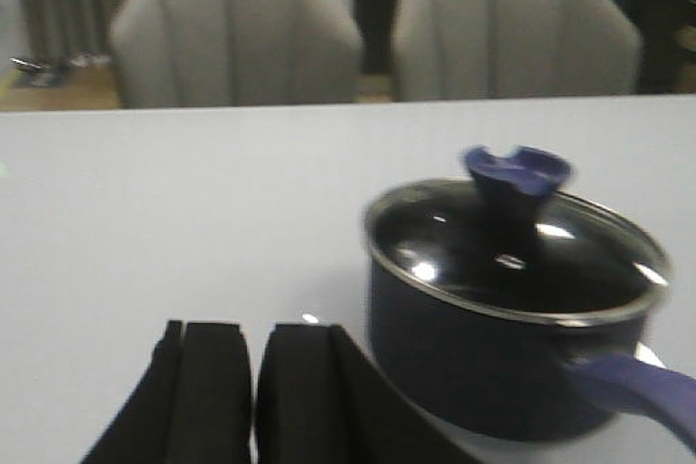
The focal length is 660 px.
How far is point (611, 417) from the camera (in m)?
0.380
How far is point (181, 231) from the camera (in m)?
0.599
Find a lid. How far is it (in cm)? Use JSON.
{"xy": [495, 244], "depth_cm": 37.3}
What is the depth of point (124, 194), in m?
0.665
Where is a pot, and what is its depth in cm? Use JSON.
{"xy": [531, 322], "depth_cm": 32.6}
